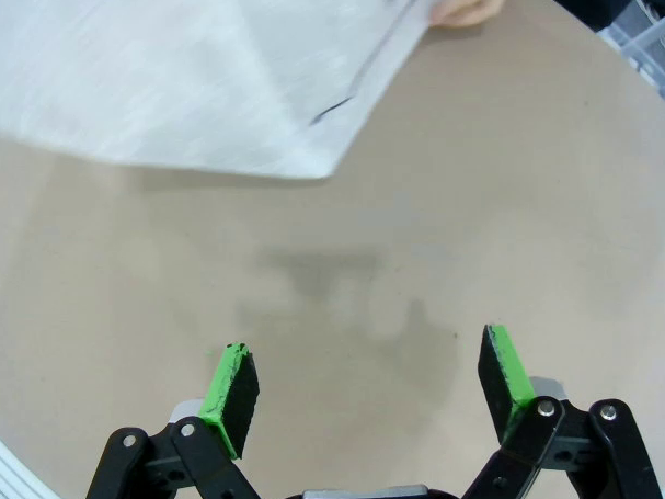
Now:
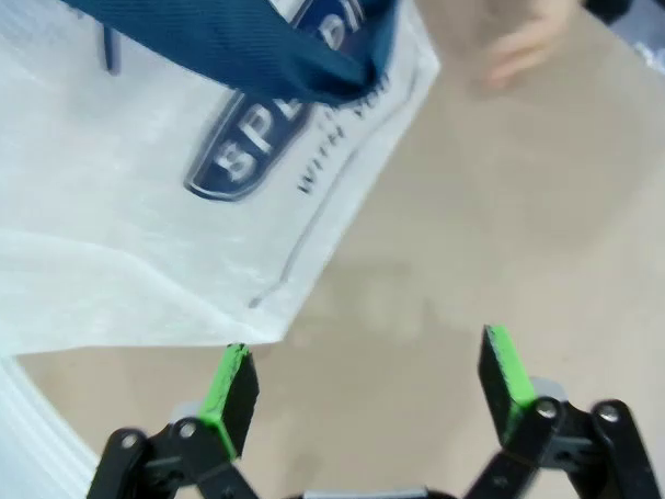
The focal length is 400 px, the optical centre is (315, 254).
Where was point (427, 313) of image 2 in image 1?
[331, 283]
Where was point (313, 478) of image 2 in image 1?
hidden
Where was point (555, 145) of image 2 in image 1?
[469, 101]
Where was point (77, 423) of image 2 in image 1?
[3, 420]
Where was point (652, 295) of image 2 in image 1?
[589, 254]
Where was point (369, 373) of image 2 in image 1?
[273, 350]
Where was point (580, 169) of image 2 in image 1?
[497, 125]
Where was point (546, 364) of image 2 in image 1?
[469, 333]
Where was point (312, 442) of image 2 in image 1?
hidden
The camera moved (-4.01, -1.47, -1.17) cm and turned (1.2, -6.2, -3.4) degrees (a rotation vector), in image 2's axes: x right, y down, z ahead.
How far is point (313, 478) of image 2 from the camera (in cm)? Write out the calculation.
In image 1: hidden, so can't triangulate
Depth ≈ 25.2 cm
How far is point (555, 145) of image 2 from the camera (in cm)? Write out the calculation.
In image 1: (469, 101)
Lens distortion: too large to triangulate
Depth ≈ 27.2 cm
